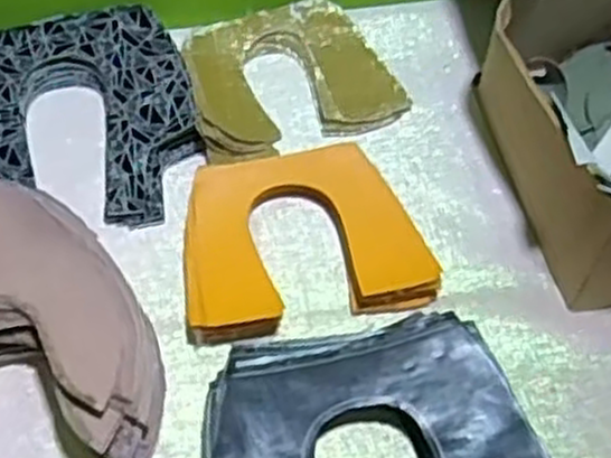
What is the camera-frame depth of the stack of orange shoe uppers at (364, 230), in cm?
60.4
